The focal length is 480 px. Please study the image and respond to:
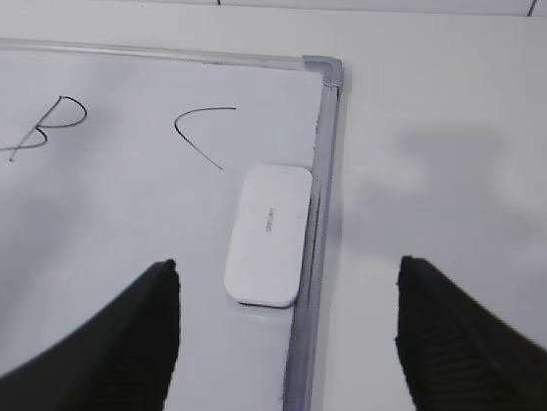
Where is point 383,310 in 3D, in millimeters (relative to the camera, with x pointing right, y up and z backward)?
(91, -86, -401)

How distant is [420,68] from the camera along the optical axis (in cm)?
55.3

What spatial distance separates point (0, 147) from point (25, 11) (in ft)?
0.800

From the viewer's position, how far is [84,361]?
0.255ft

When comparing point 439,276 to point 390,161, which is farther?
point 390,161

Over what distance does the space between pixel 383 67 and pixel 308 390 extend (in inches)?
14.47

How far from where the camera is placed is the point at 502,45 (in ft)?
1.856

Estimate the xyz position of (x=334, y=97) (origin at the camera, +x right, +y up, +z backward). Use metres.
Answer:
(0.067, 0.119, -0.527)

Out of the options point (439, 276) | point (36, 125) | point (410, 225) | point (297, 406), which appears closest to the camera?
point (439, 276)

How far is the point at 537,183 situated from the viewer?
1.500ft

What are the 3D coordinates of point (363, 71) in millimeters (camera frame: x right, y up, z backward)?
(104, 155, -555)

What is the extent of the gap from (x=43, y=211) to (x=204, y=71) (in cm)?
23.1

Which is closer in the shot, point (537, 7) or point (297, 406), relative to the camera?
point (297, 406)

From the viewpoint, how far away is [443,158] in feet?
1.575

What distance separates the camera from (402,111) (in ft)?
1.700

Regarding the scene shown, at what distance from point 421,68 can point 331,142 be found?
0.157 meters

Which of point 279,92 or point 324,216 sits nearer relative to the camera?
point 324,216

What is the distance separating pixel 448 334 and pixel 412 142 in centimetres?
43.0

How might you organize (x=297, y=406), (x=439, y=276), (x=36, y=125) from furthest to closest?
(x=36, y=125) → (x=297, y=406) → (x=439, y=276)

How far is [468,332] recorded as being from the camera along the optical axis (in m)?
0.084

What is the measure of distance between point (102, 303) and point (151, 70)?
0.930 ft

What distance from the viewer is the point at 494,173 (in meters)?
0.467

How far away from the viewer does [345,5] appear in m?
0.620
